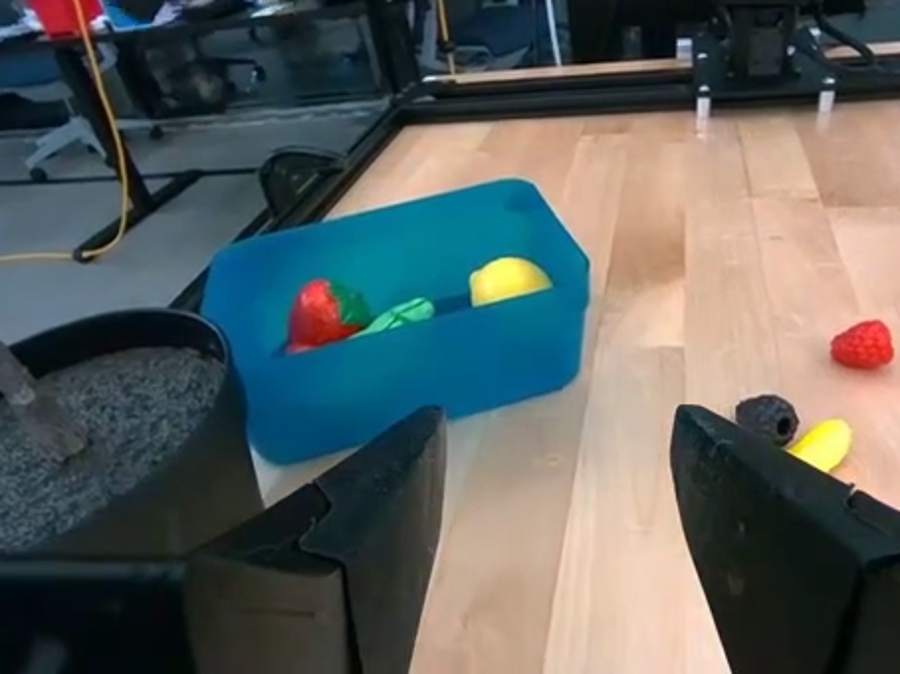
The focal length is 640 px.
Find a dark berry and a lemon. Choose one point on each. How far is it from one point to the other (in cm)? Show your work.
Dark berry: pixel (766, 415), depth ≈ 27.1 cm
Lemon: pixel (510, 278), depth ≈ 34.0 cm
Offset across the image ≈ 12.5 cm
Depth offset = 34.0 - 27.1 = 6.9 cm
Distance = sqrt(offset across the image^2 + depth offset^2) = sqrt(12.5^2 + 6.9^2) = 14.3 cm
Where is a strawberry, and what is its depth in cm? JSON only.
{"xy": [863, 349], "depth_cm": 30.2}
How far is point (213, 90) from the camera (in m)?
3.494
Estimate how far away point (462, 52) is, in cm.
245.5
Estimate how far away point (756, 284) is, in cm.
37.7
